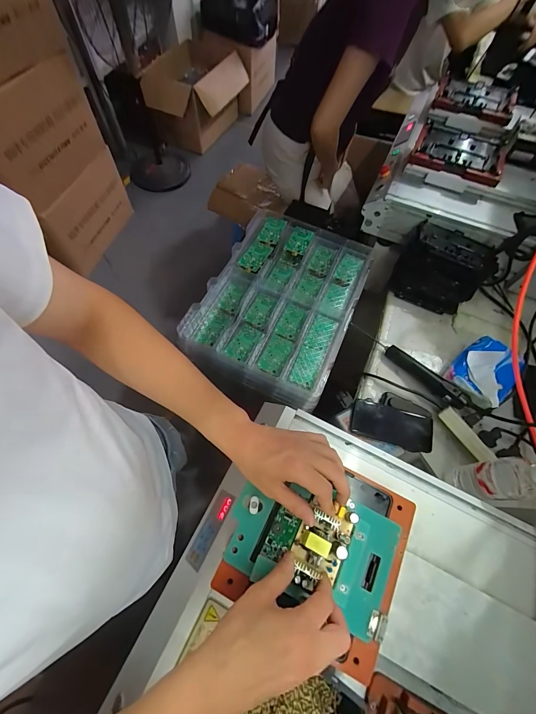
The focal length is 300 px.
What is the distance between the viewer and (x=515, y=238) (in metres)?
0.699

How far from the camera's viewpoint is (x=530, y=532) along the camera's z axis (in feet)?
1.462

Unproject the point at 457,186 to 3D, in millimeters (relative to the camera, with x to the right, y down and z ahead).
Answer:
(464, -417, 735)

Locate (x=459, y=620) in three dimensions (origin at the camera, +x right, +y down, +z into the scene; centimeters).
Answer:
(24.1, 33.3, 38.0)

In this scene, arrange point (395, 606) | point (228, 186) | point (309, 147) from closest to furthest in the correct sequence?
point (395, 606), point (309, 147), point (228, 186)

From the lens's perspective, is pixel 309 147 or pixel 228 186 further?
pixel 228 186

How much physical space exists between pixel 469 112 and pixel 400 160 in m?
0.235

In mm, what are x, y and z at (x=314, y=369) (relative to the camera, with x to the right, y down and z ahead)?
(109, 30, 707)

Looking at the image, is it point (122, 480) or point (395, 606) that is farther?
point (395, 606)

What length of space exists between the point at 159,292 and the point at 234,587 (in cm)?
256.6

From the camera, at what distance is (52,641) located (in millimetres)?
247

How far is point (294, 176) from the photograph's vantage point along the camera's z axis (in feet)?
3.509

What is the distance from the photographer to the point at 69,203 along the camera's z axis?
154.6 cm

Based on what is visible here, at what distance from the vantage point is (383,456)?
0.485m

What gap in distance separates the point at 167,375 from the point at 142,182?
2.221 m

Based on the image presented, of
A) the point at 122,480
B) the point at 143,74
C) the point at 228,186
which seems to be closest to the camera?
the point at 122,480

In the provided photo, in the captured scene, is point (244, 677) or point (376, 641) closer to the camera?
point (244, 677)

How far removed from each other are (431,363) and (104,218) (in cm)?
178.5

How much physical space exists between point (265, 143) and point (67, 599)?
1.211 meters

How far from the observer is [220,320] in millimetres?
746

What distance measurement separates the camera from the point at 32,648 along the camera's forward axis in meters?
0.232

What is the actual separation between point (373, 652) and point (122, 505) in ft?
1.047

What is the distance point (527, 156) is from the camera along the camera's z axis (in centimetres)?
75.3
